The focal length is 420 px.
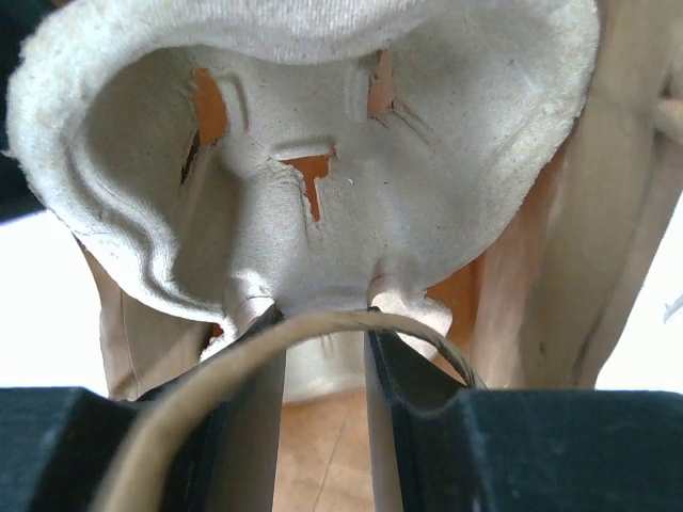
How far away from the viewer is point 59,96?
2.84 inches

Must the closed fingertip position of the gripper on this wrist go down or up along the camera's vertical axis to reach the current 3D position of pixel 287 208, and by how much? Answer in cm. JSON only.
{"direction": "up", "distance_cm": 3.5}

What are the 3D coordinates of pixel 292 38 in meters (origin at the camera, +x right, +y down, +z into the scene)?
(-0.009, -0.039, 0.073)

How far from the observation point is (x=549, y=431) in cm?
3.2

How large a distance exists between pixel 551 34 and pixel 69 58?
0.291 ft

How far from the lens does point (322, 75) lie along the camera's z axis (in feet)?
0.346

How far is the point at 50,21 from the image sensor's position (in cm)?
6.9

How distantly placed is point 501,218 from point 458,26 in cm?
5.1

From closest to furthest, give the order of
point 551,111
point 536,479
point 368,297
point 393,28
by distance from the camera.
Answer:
point 536,479, point 393,28, point 551,111, point 368,297

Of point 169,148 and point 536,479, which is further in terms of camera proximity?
point 169,148

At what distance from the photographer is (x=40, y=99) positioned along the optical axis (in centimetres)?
7.1

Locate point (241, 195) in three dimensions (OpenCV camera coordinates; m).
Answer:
(-0.031, -0.020, 0.127)

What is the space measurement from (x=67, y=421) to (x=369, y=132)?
0.340 ft

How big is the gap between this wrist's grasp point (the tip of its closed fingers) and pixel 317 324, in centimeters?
2.2

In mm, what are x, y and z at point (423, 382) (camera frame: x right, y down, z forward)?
(15, 23, 78)

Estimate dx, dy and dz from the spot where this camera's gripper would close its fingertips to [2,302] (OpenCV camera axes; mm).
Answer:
(-396, 30, 338)

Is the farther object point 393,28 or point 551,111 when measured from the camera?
point 551,111

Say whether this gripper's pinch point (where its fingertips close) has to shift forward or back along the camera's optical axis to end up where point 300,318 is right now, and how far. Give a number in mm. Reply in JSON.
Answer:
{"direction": "back", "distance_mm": 22}

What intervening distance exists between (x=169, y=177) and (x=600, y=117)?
0.348ft

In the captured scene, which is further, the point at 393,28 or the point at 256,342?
the point at 256,342

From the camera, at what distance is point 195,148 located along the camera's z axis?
0.113 metres

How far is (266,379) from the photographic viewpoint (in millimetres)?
82

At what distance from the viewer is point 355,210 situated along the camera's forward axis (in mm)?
129

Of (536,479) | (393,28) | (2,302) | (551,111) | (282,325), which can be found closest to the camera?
(536,479)

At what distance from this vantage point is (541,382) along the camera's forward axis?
133 mm

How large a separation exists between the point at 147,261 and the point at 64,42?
52 mm

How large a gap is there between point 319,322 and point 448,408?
0.097 metres
